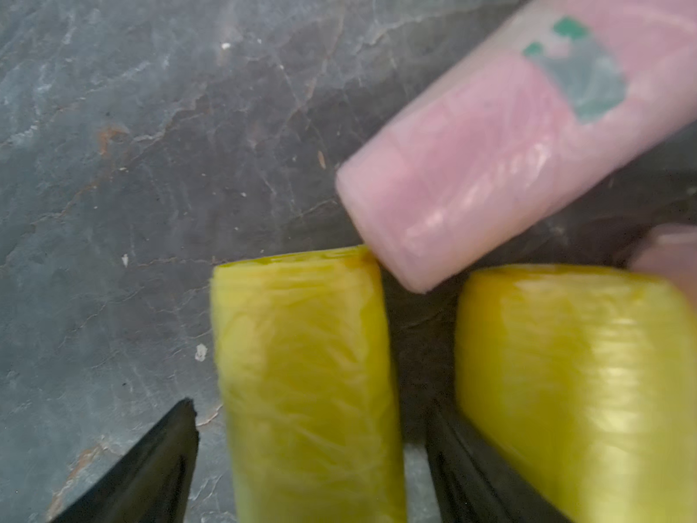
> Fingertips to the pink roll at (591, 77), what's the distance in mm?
About 108 millimetres
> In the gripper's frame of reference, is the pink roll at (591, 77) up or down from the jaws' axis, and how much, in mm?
Up 91 millimetres
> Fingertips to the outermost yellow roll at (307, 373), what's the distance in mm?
About 28 millimetres
